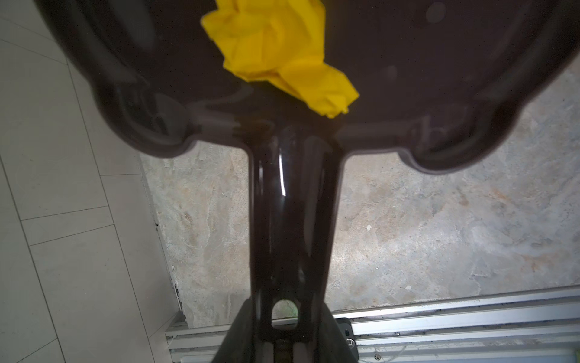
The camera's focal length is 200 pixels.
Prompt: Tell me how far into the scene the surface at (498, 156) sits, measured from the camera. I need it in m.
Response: 0.286 m.

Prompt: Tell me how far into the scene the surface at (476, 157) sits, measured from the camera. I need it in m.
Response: 0.090 m.

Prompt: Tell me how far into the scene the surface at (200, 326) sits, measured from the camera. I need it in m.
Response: 0.442 m.

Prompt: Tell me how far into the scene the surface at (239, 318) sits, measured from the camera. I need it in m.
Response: 0.074 m.

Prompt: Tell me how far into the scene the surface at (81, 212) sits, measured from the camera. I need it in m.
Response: 0.370 m.

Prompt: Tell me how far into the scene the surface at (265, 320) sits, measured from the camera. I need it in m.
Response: 0.080 m.

